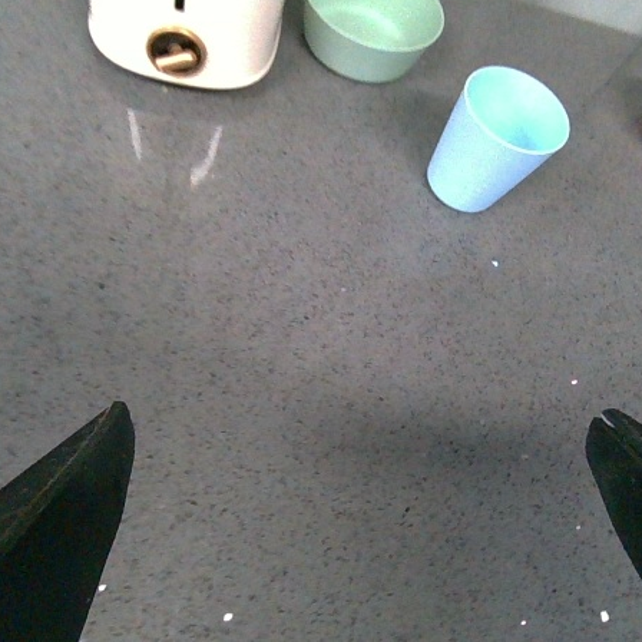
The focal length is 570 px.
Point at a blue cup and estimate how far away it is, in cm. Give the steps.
Location: (508, 125)
Endpoints: (457, 101), (523, 178)
Size in pixels = √((523 - 457)² + (178 - 101)²) = 101 px
Physical size ≈ 6.9 cm
Depth = focal length × physical size / size in pixels = 570 × 6.9 / 101 = 38.9 cm
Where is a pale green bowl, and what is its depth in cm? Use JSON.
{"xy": [373, 15], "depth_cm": 51.6}
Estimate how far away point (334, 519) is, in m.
0.30
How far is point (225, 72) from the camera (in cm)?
39.8
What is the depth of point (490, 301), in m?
0.40
